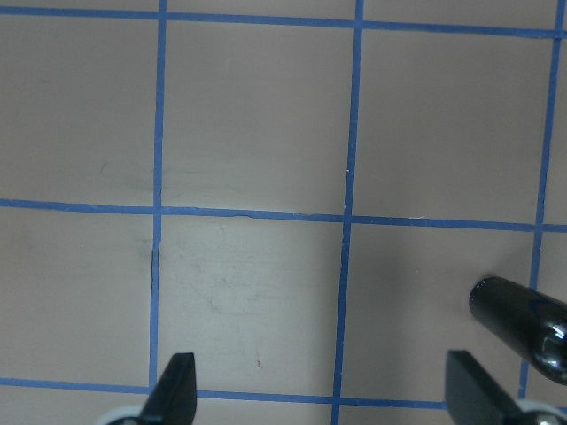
Seen from the wrist camera, the bottle is offset from the fingertips by 225 mm to the right.
The approach-axis offset between the TCP and the bottle is 233 mm.
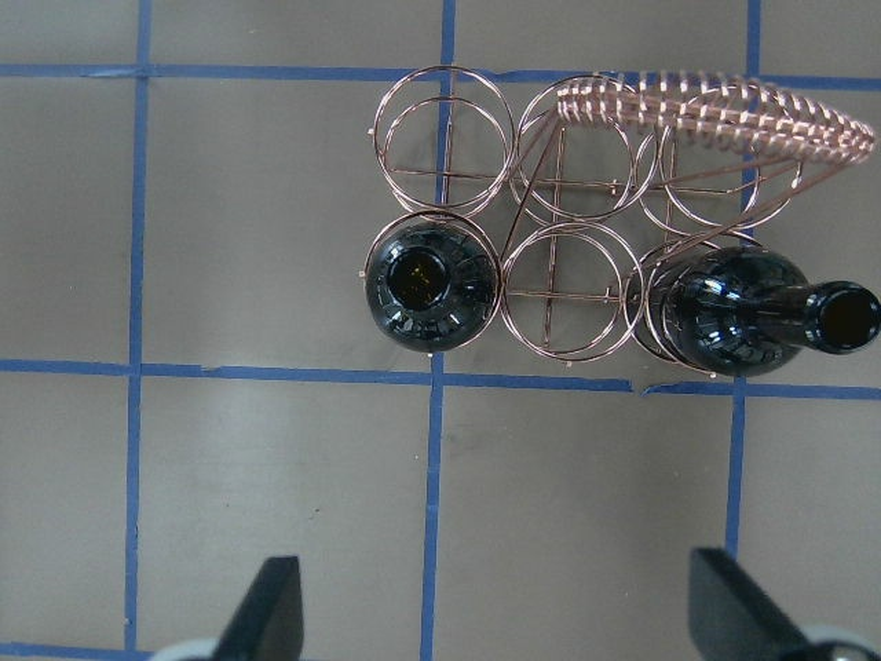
Seen from the wrist camera, the bottle located at column 735, row 310 is offset from the fingertips by 134 mm to the right.
The approach-axis offset between the TCP and the bottle located at column 735, row 310 is 164 mm.
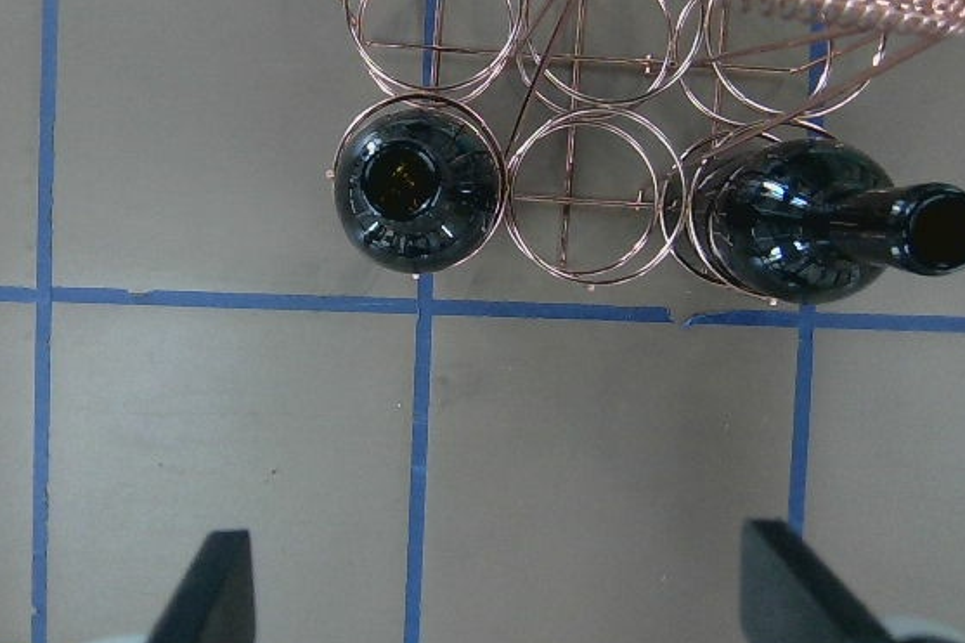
Seen from the wrist camera, the bottle located at column 803, row 220 is offset from the fingertips by 134 mm to the right.
The approach-axis offset between the TCP and the bottle located at column 803, row 220 is 162 mm.
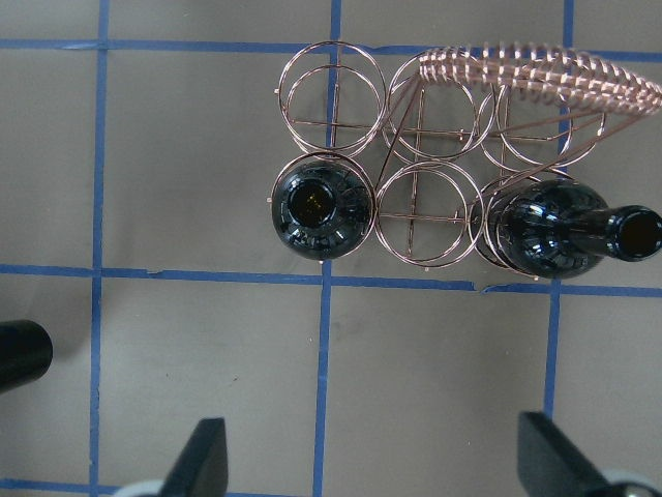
Seen from the wrist camera, the bottle located at column 552, row 228 is offset from the fingertips by 132 mm to the right.
The approach-axis offset between the TCP and the bottle located at column 552, row 228 is 161 mm.
